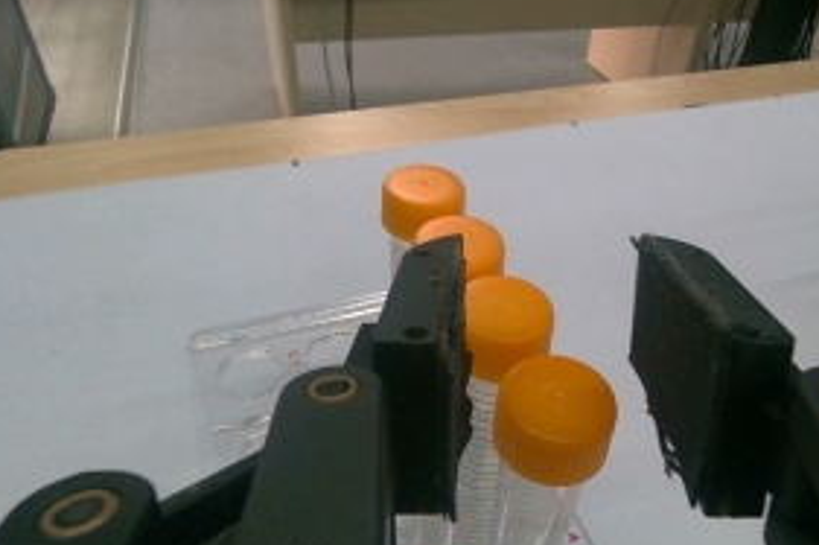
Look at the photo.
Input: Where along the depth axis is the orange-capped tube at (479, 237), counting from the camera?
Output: About 136 millimeters.
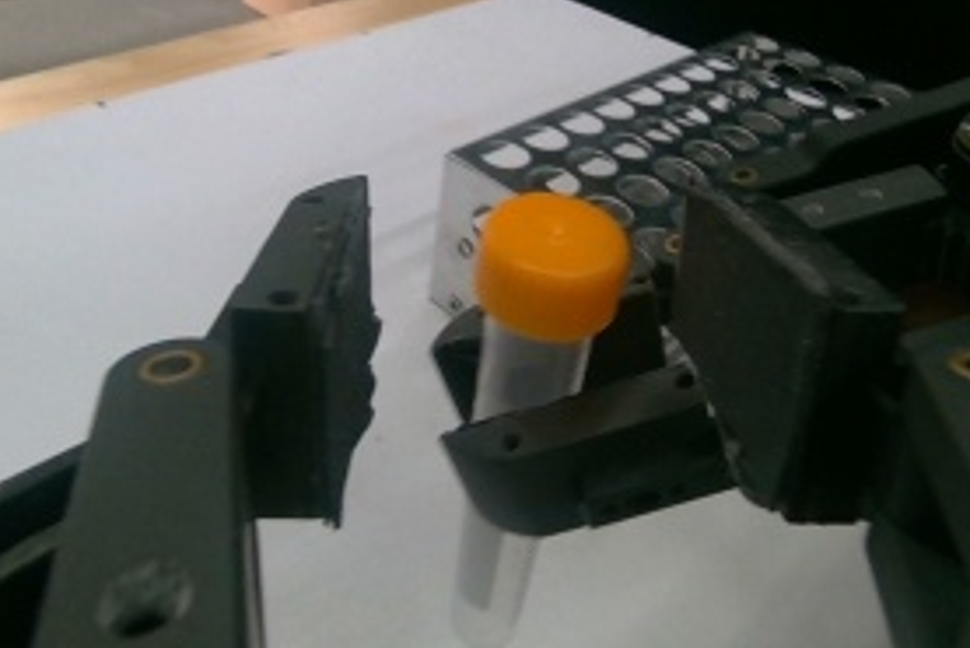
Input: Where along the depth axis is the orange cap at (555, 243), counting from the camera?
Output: About 110 millimeters.
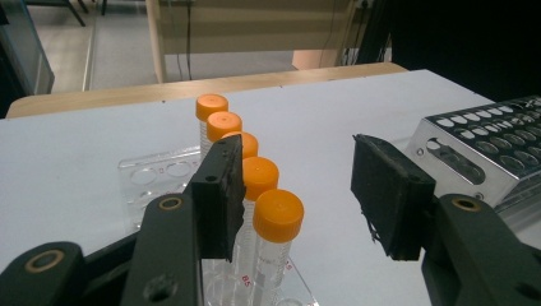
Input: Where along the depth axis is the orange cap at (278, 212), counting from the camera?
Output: About 112 millimeters.
